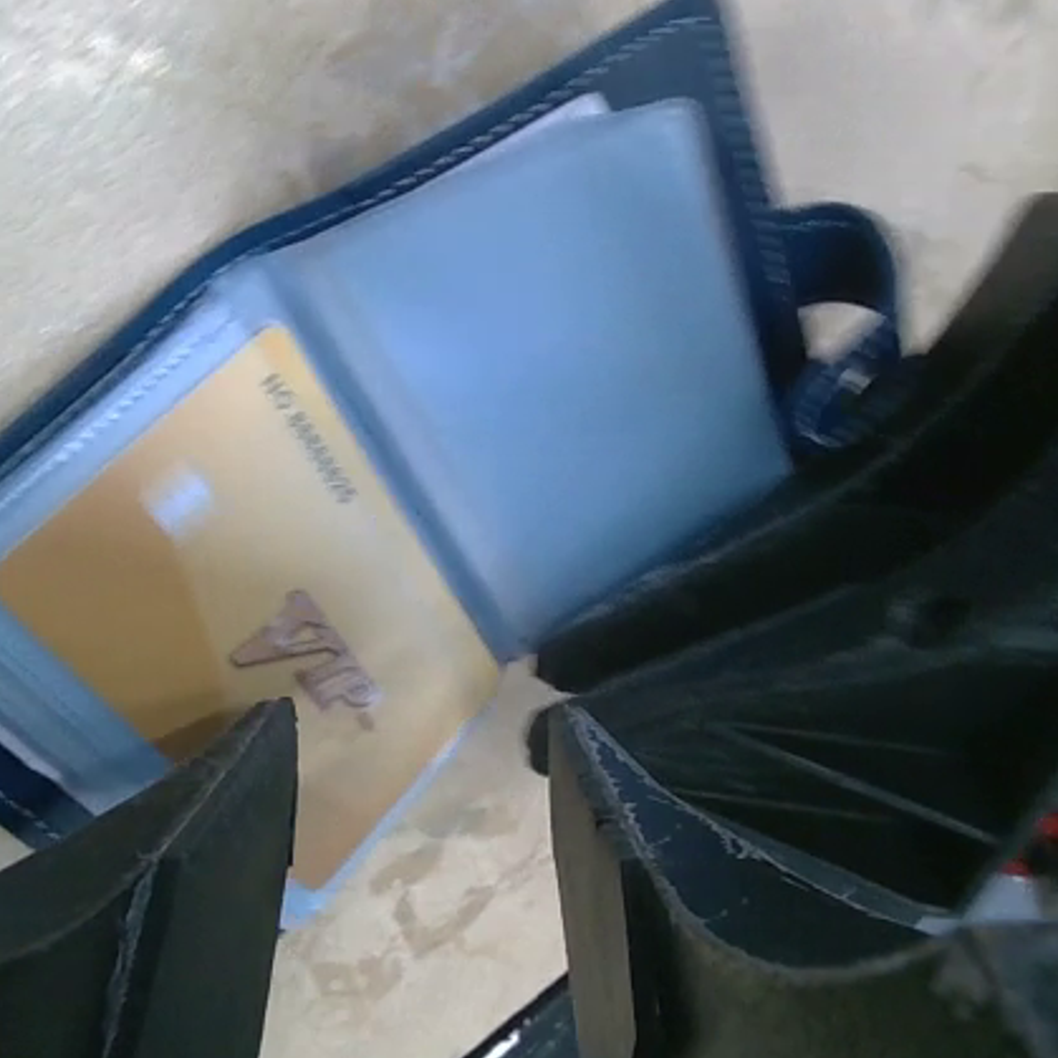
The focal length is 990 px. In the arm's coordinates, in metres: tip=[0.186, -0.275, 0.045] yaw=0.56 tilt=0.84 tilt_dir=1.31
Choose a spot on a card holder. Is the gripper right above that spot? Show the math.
Card holder: pixel (667, 56)
Going straight down, the gripper lands at: (337, 677)
Gap right in the image ≈ 0.058 m
Gap up in the image ≈ 0.100 m
Image right, in the arm's axes = (cos(yaw), sin(yaw)) = (cos(0.56), sin(0.56)) = (0.847, 0.531)
Image up, in the arm's axes = (-sin(yaw), cos(yaw)) = (-0.531, 0.847)
Move = gap right × image right + gap up × image up = 0.058 × (0.847, 0.531) + 0.100 × (-0.531, 0.847) = (-0.004, 0.115) m
Target = tip + move = (0.186, -0.275) + (-0.004, 0.115) = (0.182, -0.160) m
Length of the move = √((-0.004)² + 0.115²) = 0.115 m
Lined up (within 0.02 m)? 0.115 ≥ 0.02, so no
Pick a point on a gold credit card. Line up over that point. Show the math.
Gold credit card: pixel (236, 566)
Going straight down, the gripper lands at: (337, 677)
Gap right in the image ≈ -0.018 m
Gap up in the image ≈ 0.023 m
Image right, in the arm's axes = (cos(yaw), sin(yaw)) = (cos(0.56), sin(0.56)) = (0.847, 0.531)
Image up, in the arm's axes = (-sin(yaw), cos(yaw)) = (-0.531, 0.847)
Move = gap right × image right + gap up × image up = -0.018 × (0.847, 0.531) + 0.023 × (-0.531, 0.847) = (-0.027, 0.010) m
Target = tip + move = (0.186, -0.275) + (-0.027, 0.010) = (0.159, -0.265) m
Length of the move = √((-0.027)² + 0.010²) = 0.029 m
Lined up before the move (within 0.02 m)? 0.029 ≥ 0.02, so no
